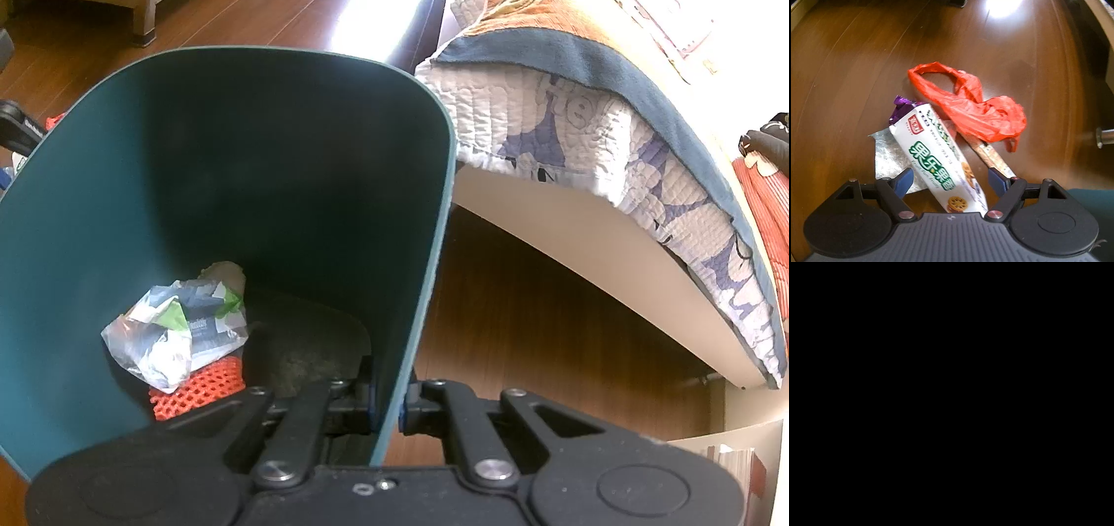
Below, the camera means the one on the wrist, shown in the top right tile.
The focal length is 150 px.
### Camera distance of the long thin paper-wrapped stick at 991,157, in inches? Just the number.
9.3

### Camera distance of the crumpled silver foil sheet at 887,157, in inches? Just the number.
8.1

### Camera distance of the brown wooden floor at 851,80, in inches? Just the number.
8.2

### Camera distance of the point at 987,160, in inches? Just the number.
9.3

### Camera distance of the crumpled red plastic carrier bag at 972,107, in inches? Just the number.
7.2

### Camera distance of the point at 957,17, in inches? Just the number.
10.0

